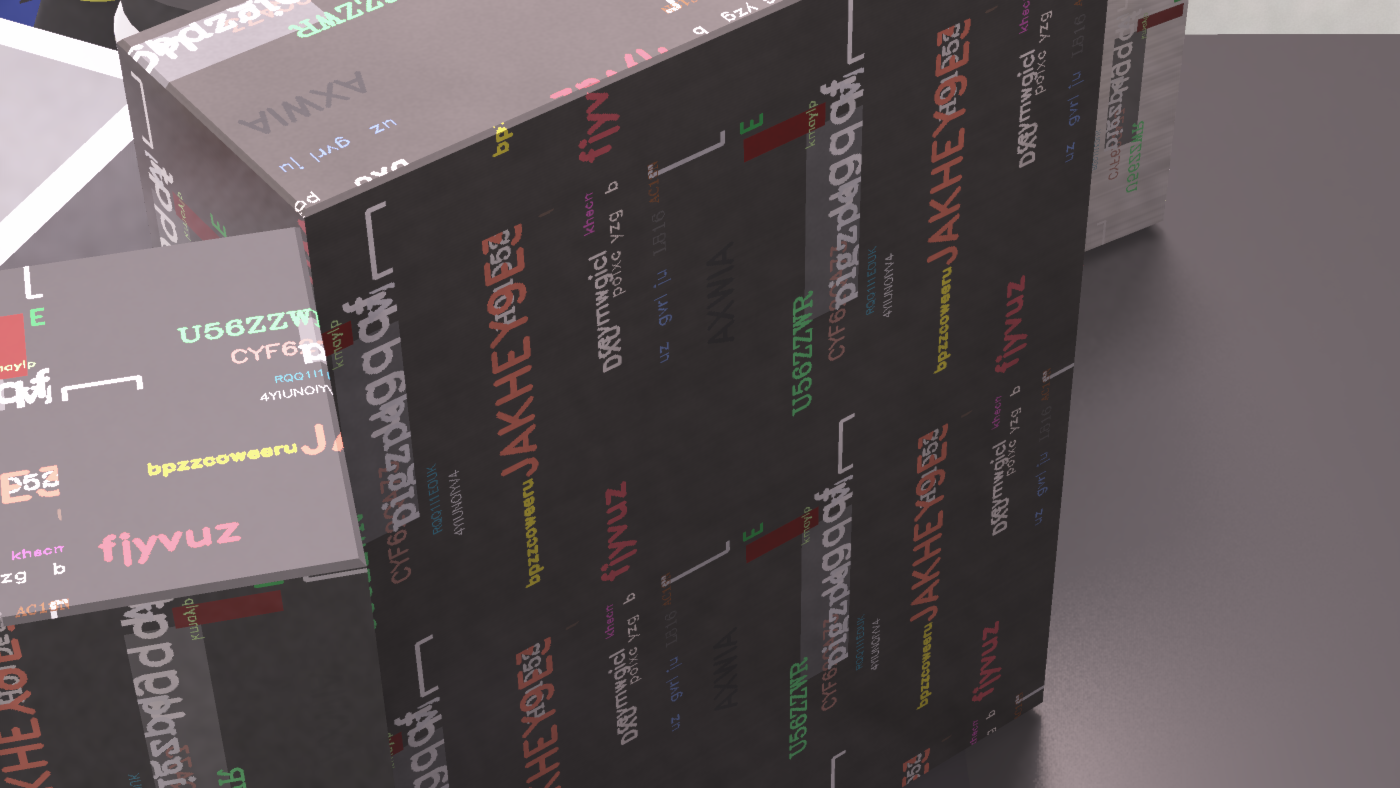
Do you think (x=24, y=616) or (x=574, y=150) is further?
(x=574, y=150)

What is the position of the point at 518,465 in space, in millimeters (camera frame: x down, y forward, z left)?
(12, 466, 29)

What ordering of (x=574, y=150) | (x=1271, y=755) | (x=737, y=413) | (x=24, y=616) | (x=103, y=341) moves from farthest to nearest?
(x=1271, y=755), (x=737, y=413), (x=574, y=150), (x=103, y=341), (x=24, y=616)

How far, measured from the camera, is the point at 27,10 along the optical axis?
703mm

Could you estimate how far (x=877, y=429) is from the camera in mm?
522

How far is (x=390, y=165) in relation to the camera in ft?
1.36

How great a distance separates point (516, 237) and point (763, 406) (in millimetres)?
76

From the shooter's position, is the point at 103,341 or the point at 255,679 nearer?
the point at 255,679

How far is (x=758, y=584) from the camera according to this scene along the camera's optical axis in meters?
0.53

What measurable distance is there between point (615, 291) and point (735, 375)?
3.8 cm

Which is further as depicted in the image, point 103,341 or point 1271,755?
point 1271,755

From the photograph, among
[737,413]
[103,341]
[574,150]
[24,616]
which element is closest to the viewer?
[24,616]

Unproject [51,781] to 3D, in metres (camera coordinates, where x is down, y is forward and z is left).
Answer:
(0.049, 0.362, 0.081)

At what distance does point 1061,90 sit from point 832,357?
61 mm

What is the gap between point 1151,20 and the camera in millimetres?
690

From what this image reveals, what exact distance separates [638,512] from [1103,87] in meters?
0.25

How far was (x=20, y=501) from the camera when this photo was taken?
1.175 ft

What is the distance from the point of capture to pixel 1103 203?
2.363 ft

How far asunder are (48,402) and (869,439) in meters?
0.19

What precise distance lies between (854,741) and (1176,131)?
0.26 m

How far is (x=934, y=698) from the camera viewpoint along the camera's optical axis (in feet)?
1.92

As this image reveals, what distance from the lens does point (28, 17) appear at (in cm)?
70.4

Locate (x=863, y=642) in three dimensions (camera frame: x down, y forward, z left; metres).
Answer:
(0.048, 0.557, -0.032)
